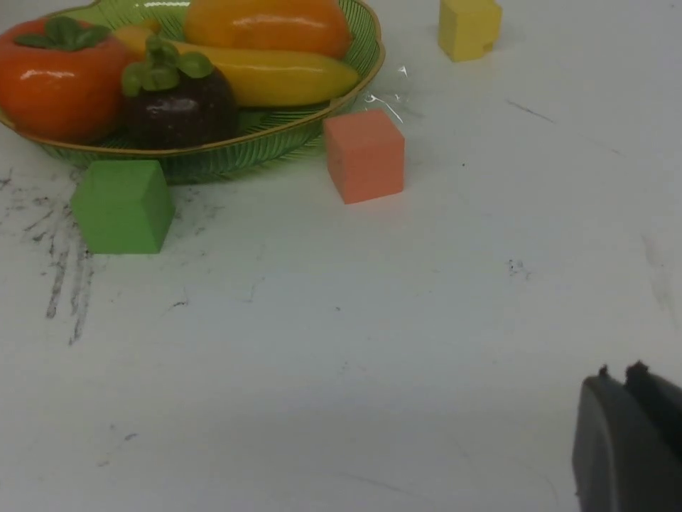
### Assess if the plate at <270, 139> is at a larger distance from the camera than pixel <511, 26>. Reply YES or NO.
NO.

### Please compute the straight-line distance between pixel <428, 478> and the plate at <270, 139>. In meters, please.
0.201 m.

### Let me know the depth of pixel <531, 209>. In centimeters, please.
34.9 cm.

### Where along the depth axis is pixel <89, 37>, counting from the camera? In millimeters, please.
388 mm.

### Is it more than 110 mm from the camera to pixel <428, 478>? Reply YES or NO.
YES.

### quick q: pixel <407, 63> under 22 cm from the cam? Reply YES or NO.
NO.

